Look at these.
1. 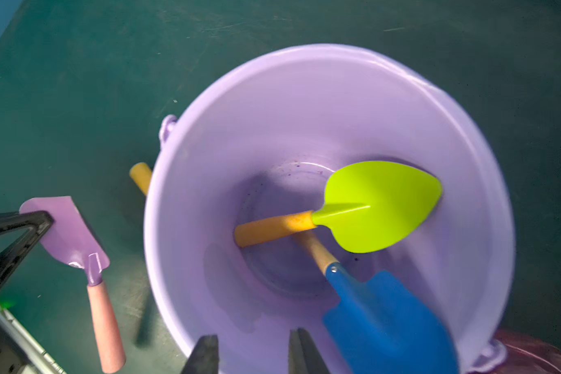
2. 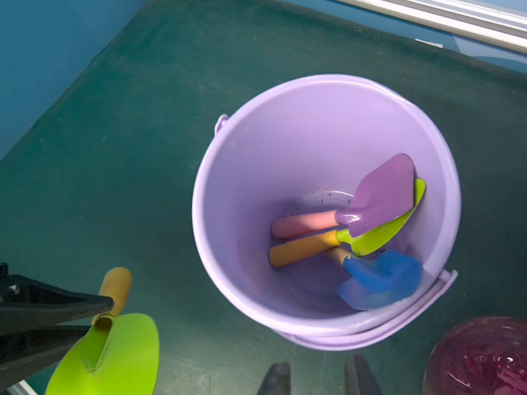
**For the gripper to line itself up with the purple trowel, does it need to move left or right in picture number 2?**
right

